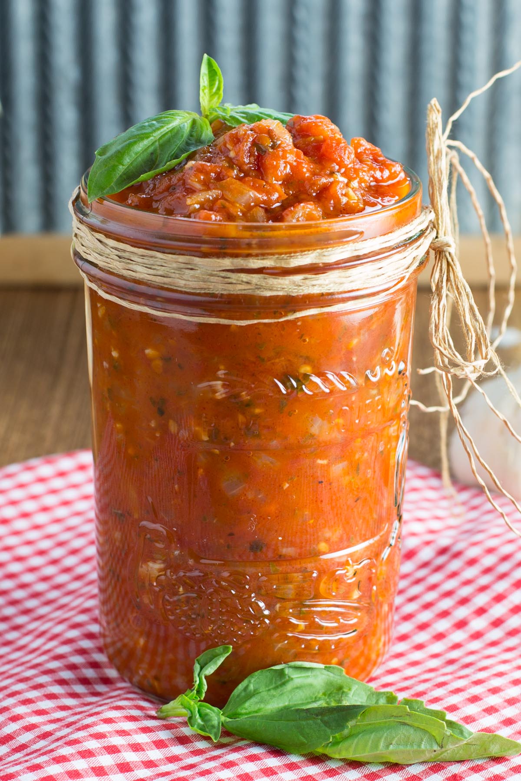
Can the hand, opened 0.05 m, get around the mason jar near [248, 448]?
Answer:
No.
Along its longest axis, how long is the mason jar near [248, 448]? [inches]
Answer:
4.8 in.
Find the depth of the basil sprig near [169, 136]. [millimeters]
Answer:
375 mm.
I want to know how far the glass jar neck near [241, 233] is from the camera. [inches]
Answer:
13.8 in.
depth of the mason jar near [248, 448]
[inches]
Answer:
14.6 in.
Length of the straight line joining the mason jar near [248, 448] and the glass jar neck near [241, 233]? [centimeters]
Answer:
5.6 cm.
